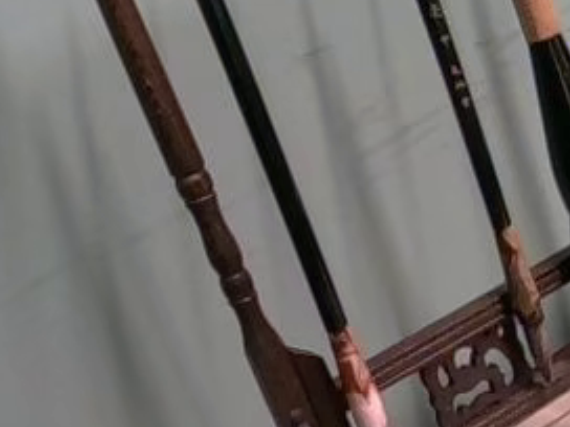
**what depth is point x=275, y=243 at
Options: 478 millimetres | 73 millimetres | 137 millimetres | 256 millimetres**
478 millimetres

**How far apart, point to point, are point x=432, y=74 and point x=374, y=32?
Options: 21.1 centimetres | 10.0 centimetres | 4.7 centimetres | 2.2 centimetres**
4.7 centimetres

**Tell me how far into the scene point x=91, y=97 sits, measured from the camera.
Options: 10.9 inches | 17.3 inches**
17.3 inches

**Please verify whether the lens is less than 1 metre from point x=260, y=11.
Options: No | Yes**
Yes

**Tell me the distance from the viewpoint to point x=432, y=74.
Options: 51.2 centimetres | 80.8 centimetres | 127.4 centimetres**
51.2 centimetres

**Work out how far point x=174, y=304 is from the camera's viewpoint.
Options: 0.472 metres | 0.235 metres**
0.472 metres

